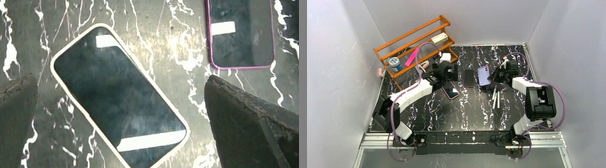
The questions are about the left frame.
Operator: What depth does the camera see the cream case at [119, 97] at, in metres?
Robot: Roughly 0.283 m from the viewpoint.
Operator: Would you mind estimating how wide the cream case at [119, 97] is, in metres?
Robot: 0.070 m, roughly.
